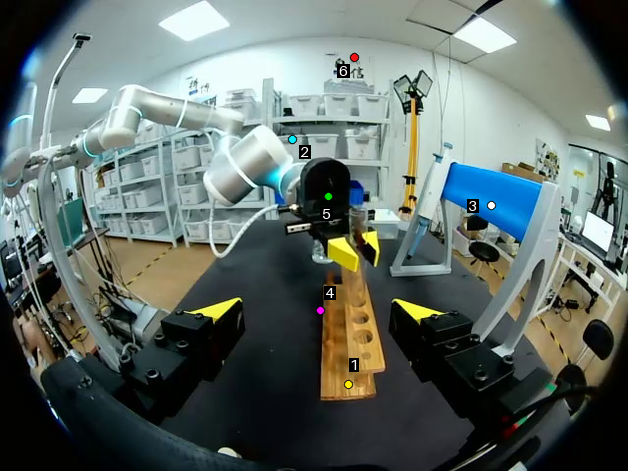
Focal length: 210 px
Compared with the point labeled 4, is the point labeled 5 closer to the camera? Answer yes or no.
yes
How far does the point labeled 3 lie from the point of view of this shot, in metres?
The depth of the point labeled 3 is 0.193 meters.
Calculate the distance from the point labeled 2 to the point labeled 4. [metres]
Measured in 3D, the distance from the point labeled 2 to the point labeled 4 is 1.776 meters.
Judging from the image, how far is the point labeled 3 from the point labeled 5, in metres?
A straight line from the point labeled 3 to the point labeled 5 would be 0.227 meters long.
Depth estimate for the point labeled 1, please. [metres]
The estimated depth of the point labeled 1 from the camera is 0.200 meters.
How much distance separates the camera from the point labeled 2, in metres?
The distance between the lens and the point labeled 2 is 1.807 meters.
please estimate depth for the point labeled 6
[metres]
Judging by eye, the point labeled 6 is 1.820 meters from the camera.
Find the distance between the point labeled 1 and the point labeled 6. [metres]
Measured in 3D, the distance from the point labeled 1 to the point labeled 6 is 2.801 meters.
